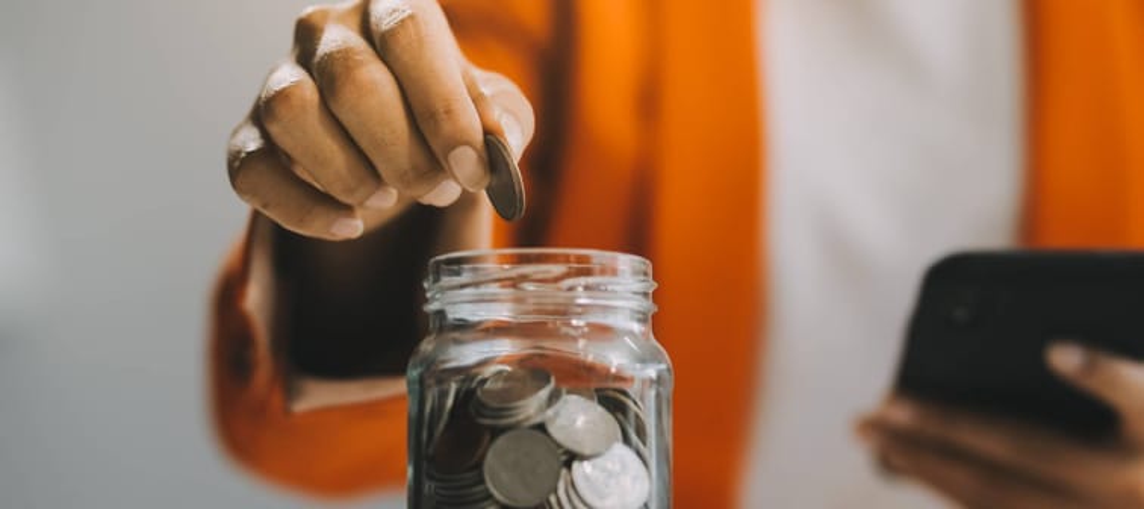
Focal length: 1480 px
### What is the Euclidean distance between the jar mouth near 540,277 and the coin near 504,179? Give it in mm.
About 35 mm.

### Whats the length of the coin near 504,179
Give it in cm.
About 2.4 cm.

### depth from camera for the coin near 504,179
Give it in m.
About 0.415 m.

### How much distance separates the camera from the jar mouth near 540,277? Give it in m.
About 0.433 m.

